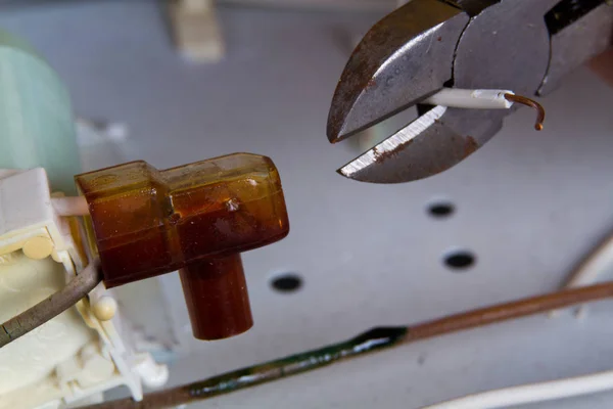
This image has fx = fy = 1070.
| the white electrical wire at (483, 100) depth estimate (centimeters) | 14 |
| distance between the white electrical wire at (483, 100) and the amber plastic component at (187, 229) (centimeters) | 4 |
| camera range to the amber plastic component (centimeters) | 14 |
